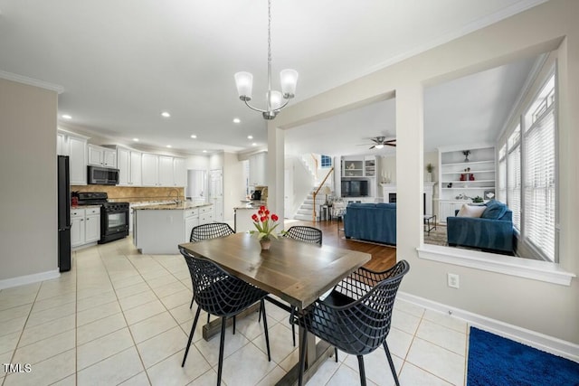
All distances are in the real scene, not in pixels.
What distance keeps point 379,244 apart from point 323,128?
2890 millimetres

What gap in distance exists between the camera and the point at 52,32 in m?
1.98

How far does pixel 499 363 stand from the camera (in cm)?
152

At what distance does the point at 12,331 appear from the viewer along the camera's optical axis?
6.25ft

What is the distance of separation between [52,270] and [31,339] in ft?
5.38

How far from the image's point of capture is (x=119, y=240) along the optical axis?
5.18m

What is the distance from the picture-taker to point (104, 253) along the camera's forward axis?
416 centimetres

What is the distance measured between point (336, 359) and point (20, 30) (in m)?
3.81

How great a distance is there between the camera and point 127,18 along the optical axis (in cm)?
181

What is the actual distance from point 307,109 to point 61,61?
290cm

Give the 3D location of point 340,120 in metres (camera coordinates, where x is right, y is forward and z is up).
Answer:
(1.05, 4.55, 1.49)

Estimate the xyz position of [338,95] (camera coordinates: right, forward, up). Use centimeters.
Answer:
(63, 283, 125)

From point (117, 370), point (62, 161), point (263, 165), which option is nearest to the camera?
point (117, 370)

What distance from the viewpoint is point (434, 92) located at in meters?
3.20

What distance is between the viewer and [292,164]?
9523 mm

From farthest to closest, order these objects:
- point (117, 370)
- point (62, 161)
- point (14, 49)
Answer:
point (62, 161)
point (14, 49)
point (117, 370)

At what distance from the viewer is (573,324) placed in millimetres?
1581

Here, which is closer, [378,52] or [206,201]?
[378,52]

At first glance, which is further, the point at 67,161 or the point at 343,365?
the point at 67,161

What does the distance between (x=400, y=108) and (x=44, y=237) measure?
472 cm

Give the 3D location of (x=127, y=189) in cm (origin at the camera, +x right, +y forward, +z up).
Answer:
(-458, 622, 10)

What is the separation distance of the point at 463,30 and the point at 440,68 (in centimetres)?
30

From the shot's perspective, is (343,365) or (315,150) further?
(315,150)
